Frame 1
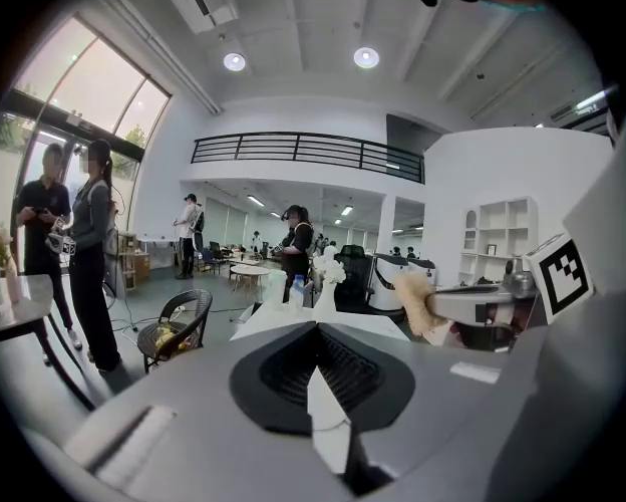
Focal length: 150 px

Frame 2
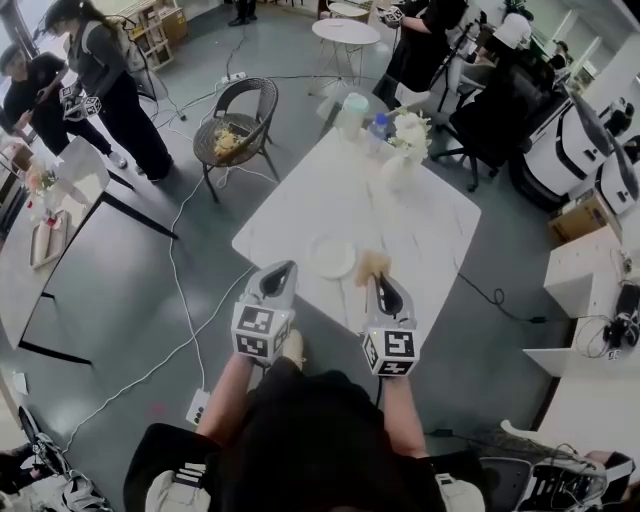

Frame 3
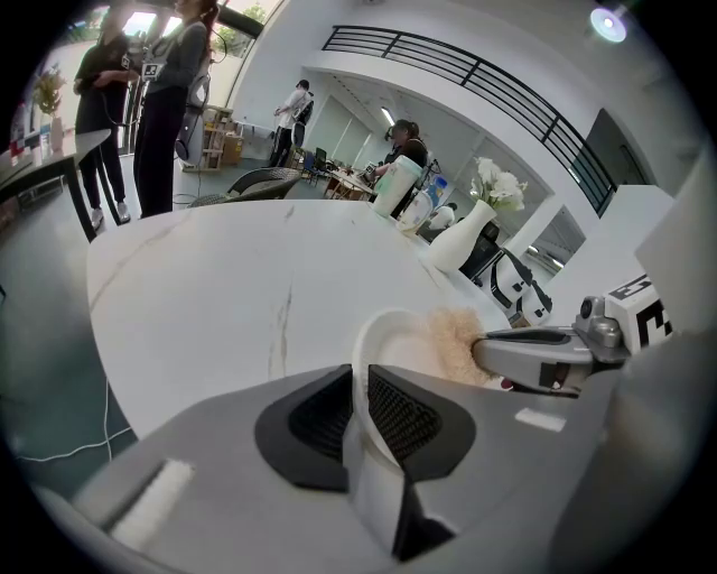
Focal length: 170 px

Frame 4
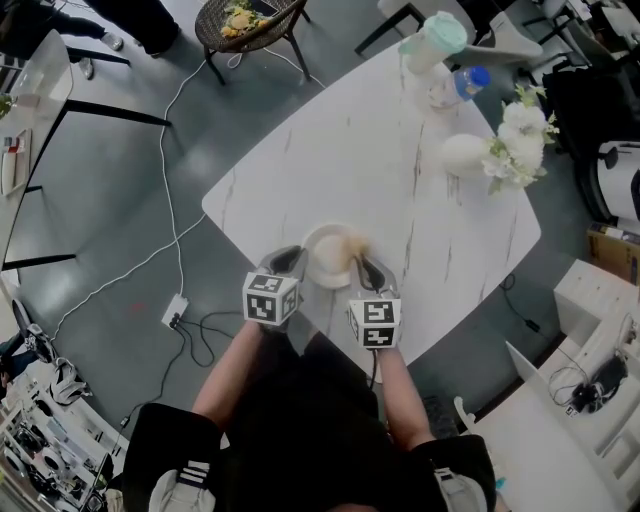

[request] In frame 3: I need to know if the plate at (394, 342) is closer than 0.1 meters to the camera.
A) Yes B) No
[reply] B
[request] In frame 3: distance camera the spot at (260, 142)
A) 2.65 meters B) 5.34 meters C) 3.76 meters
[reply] A
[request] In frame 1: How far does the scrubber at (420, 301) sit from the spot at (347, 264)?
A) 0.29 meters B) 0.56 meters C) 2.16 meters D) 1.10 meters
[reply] C
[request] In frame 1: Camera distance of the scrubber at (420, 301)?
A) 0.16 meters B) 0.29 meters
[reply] A
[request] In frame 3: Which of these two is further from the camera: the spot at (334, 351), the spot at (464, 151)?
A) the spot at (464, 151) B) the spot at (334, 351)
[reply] A
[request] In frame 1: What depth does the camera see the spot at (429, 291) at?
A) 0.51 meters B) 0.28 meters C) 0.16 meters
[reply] C
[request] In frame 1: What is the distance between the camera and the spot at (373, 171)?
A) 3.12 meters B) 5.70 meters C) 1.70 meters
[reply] A
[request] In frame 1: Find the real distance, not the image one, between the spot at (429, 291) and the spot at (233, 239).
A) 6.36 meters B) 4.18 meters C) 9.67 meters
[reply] A
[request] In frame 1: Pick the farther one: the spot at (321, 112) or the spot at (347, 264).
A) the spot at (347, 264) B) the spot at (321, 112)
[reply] B
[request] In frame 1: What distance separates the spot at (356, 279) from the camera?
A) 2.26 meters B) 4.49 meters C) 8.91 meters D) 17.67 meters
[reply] A
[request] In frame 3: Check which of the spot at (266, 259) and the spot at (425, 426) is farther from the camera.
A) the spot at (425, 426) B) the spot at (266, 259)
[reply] B
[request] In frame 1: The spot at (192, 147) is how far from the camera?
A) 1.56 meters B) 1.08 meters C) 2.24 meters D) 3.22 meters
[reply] D
